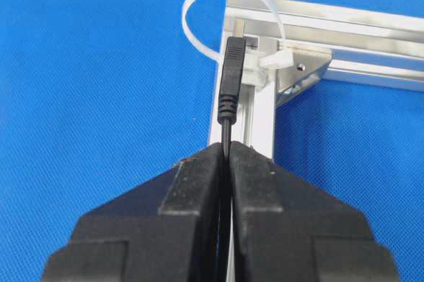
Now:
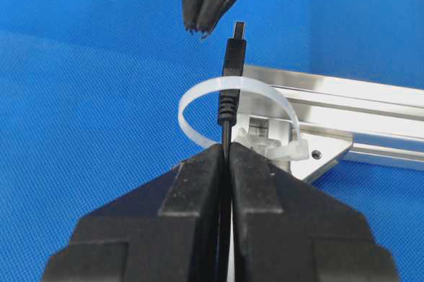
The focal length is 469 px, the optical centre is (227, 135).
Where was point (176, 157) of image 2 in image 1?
[177, 76]
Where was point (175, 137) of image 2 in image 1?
[176, 60]
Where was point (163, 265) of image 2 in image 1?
on the gripper
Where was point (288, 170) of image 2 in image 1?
[275, 78]
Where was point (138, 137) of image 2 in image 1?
[143, 60]
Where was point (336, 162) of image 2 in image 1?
[317, 78]
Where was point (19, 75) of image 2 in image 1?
[36, 7]
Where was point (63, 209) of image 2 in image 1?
[78, 117]
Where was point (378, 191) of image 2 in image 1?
[355, 106]
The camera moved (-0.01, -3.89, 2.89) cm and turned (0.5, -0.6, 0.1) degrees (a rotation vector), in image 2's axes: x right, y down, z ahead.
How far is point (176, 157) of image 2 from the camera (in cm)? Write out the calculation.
Match in image 1: (177, 76)
Lens distortion: small
Without the rotation = (177, 76) rotated by (-0.5, 0.6, -0.1) degrees = (182, 80)
Disparity in y = 80 − 157 = -77 px
Pixels from centre = 80 − 135 = -55 px
Depth = (focal length × move down − pixels from centre × move ahead) ÷ disparity = (469 × (-3.89) − (-55) × 2.89) ÷ (-77) = (-1824.41 − (-158.95)) ÷ (-77) = -1665.46 ÷ (-77) = 21.6 cm
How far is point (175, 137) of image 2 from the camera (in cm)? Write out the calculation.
Match in image 1: (176, 60)
Lens distortion: small
Without the rotation = (176, 60) rotated by (-0.5, 0.6, -0.1) degrees = (181, 64)
Disparity in y = 64 − 137 = -73 px
Pixels from centre = 64 − 135 = -71 px
Depth = (focal length × move down − pixels from centre × move ahead) ÷ disparity = (469 × (-3.89) − (-71) × 2.89) ÷ (-73) = (-1824.41 − (-205.19)) ÷ (-73) = -1619.22 ÷ (-73) = 22.2 cm
